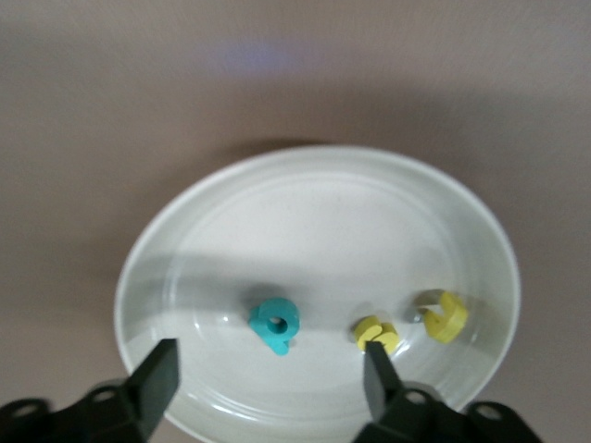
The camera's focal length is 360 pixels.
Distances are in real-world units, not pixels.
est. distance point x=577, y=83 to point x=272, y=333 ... 19 cm.
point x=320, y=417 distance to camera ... 23 cm.
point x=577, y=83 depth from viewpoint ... 16 cm.
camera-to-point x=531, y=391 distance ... 24 cm.
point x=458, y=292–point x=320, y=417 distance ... 12 cm.
